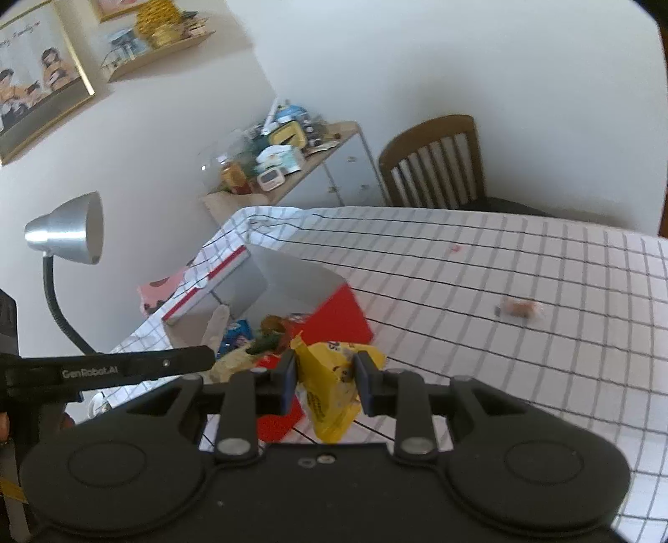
i need the depth for the wooden chair located at (433, 163)
Measure in metres. Reply in plain English.
Answer:
Looks like 0.993 metres.
What distance is there between the spot at pixel (307, 105) and the small wrapped candy located at (520, 308)? Measure in metres. Reply in plain English.
Answer:
It comes to 1.266 metres.
From the camera's viewpoint, is the checked tablecloth located at (501, 376) closer in than the red box located at (341, 317)?
Answer:
Yep
